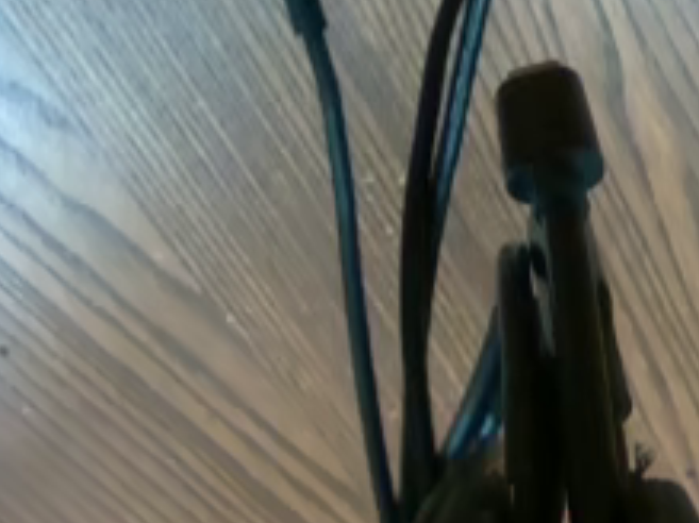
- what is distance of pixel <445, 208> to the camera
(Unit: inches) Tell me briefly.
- The range from the camera to pixel <445, 208> is 12.9 in.
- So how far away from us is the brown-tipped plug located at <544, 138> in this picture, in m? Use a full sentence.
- From where the picture was taken, the brown-tipped plug located at <544, 138> is about 0.123 m away.
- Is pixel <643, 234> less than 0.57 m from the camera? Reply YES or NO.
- YES
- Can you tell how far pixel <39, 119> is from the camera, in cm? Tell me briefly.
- The distance from the camera to pixel <39, 119> is 33.5 cm.
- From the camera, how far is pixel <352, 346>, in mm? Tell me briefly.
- Looking through the camera, pixel <352, 346> is about 374 mm away.
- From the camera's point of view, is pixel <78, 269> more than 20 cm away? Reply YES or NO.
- YES
